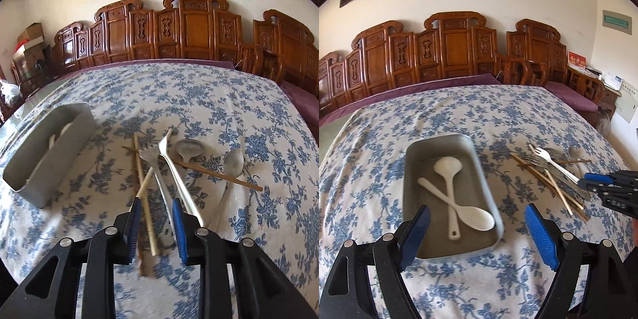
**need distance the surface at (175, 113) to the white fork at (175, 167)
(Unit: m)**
0.139 metres.

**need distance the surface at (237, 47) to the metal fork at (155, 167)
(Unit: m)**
1.221 metres.

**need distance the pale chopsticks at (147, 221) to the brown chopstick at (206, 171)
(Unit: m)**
0.099 metres.

